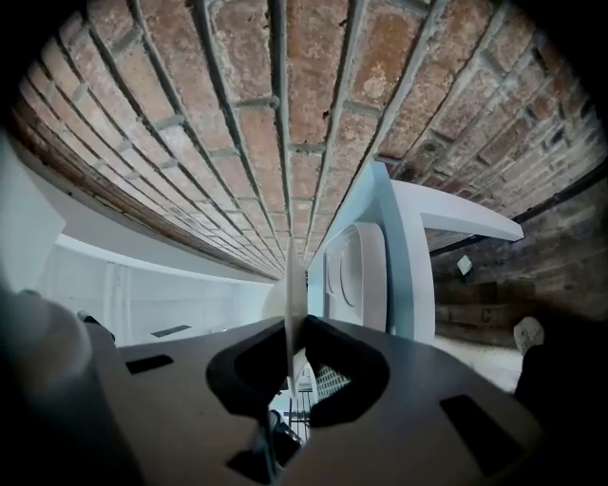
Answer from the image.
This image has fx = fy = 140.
<question>Which sits closer to the camera, the point at column 394, row 319 or the point at column 293, row 160, in this frame?
A) the point at column 394, row 319
B) the point at column 293, row 160</question>
<answer>A</answer>
<question>is the point at column 324, row 259 more distant from the lens than the point at column 364, row 322
A) Yes
B) No</question>
<answer>A</answer>
<question>I need the depth offset of the point at column 354, row 166 relative to the point at column 410, row 243, please.
A) 21 mm
B) 33 mm
C) 50 mm
D) 14 mm</question>
<answer>C</answer>
